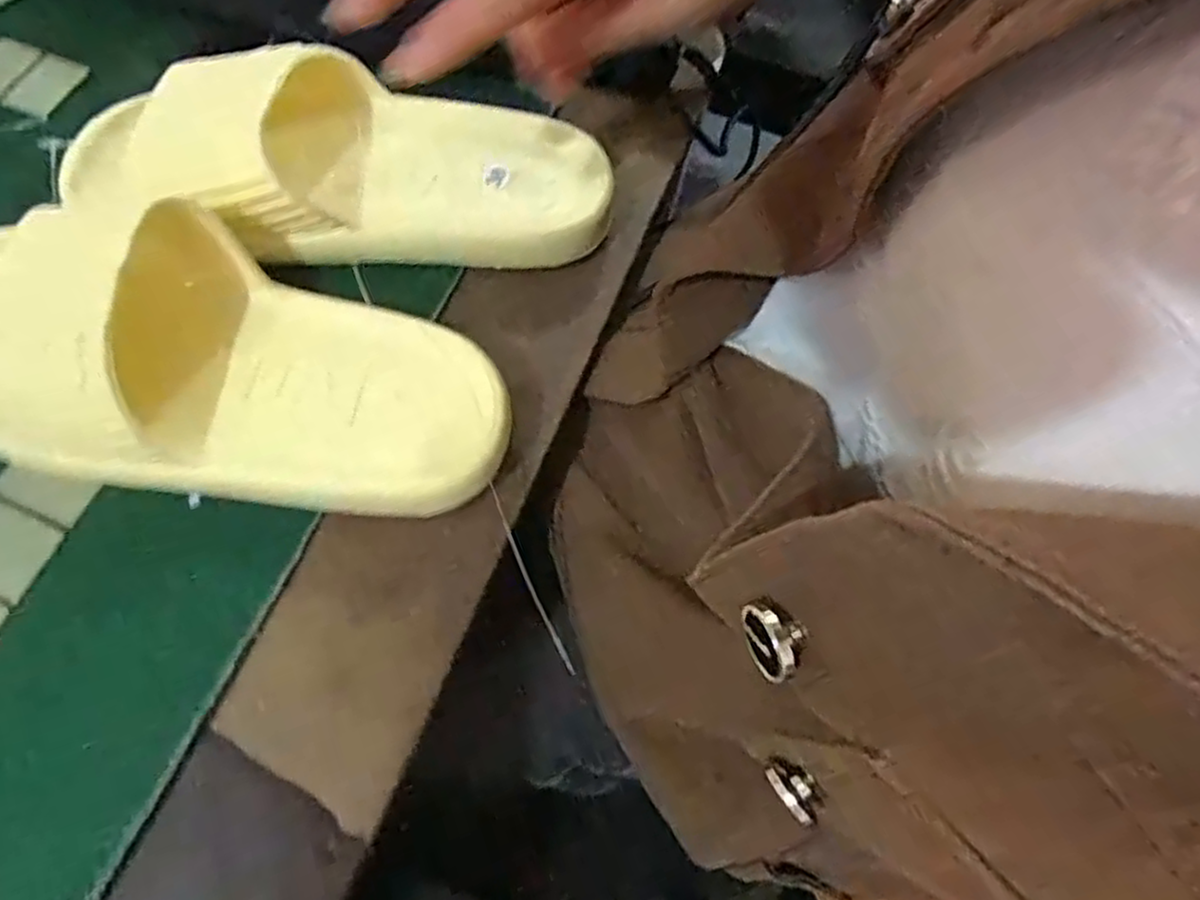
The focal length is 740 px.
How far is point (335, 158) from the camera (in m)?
0.314
